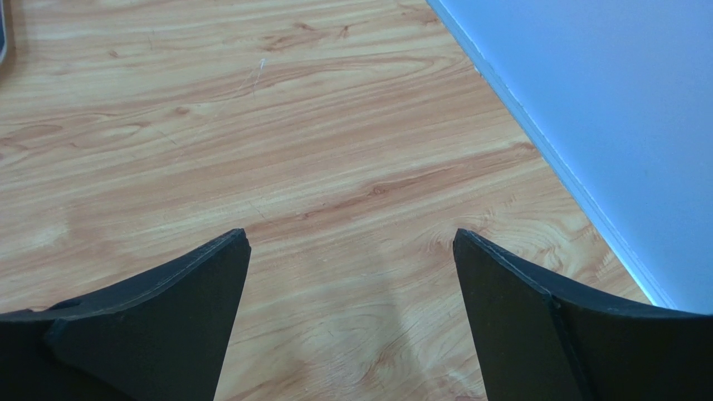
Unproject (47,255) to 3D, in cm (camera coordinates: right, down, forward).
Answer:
(-17.9, 3.3, 20.9)

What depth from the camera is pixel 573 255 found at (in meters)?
0.255

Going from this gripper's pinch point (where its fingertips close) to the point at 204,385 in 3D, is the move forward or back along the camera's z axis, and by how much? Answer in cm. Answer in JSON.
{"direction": "back", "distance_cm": 4.2}

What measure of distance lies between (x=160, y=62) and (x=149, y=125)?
0.066 m

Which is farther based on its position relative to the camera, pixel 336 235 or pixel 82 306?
pixel 336 235

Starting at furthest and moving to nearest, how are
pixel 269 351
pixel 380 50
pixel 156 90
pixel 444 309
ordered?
pixel 380 50 → pixel 156 90 → pixel 444 309 → pixel 269 351

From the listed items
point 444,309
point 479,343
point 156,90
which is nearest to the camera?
point 479,343

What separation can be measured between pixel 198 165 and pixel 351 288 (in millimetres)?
136

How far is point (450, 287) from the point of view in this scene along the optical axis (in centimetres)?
23.2

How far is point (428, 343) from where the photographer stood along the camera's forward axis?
0.214 metres

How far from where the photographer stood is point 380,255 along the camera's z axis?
23.6cm

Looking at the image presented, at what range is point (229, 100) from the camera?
0.282 meters

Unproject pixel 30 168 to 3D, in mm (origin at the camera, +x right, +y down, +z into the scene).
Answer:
(-211, -20, 233)

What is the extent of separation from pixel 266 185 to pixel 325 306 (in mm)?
92

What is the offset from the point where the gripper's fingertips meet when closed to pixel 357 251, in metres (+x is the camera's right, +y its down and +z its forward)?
(0.004, 0.017, 0.086)

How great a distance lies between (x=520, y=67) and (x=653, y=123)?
5.12 inches

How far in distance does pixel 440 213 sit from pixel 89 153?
24.7 cm

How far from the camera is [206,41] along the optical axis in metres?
0.310

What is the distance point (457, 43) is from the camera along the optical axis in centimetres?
35.4

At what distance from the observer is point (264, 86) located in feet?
0.962

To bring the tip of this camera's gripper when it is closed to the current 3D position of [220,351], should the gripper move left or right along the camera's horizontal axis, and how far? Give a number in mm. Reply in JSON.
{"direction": "left", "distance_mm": 44}

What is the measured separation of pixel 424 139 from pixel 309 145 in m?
0.092

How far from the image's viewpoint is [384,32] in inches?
13.69

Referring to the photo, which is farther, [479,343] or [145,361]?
[479,343]

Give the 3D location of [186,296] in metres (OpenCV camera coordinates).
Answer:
(-0.044, 0.026, 0.096)

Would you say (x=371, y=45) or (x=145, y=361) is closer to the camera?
(x=145, y=361)

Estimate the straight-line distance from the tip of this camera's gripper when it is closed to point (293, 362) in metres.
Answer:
0.095
